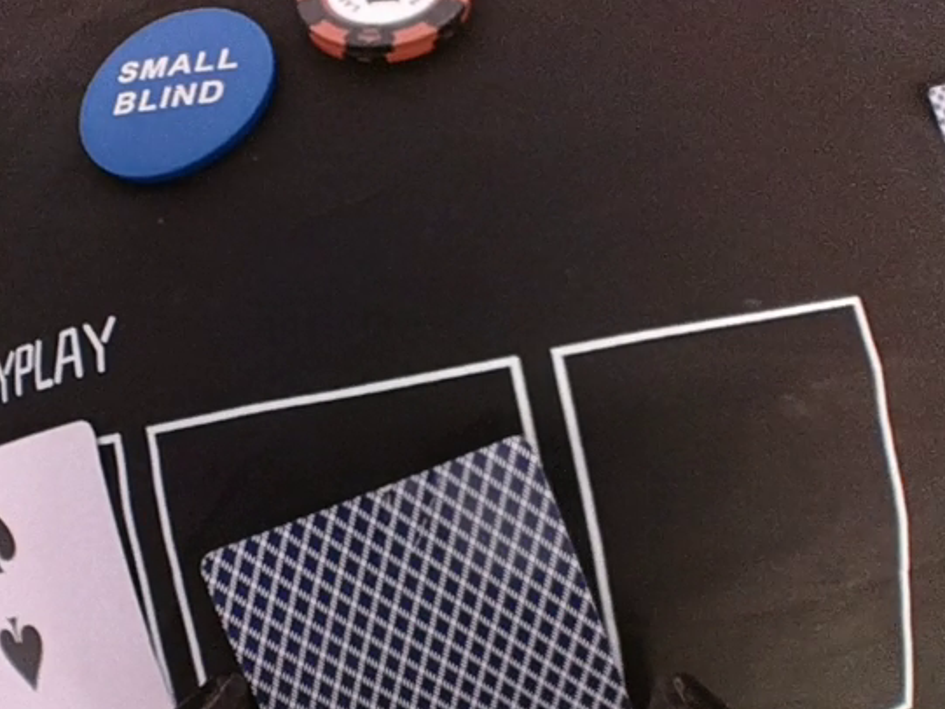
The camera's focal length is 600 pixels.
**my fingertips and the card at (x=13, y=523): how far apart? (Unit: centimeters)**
Looks like 9.5 cm.

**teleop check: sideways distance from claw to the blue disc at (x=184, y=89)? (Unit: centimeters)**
Something like 5.9 cm left.

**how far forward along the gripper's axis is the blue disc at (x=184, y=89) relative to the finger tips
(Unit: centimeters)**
Roughly 6.7 cm.

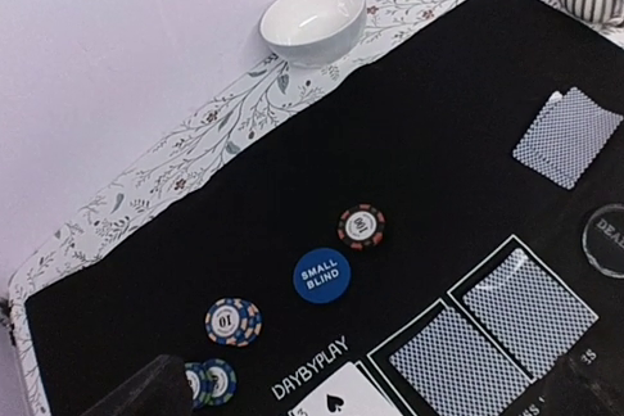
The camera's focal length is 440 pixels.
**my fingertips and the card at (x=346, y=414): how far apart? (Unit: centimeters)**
Looks like 22.8 cm.

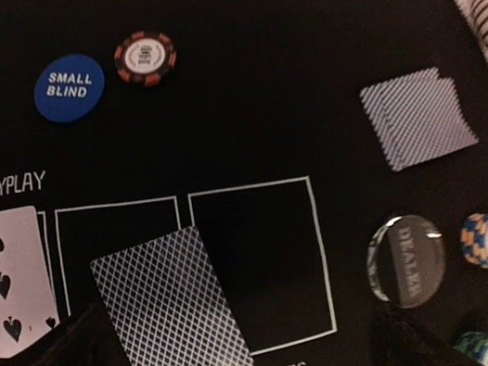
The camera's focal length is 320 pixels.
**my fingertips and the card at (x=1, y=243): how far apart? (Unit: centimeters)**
Looks like 14.5 cm.

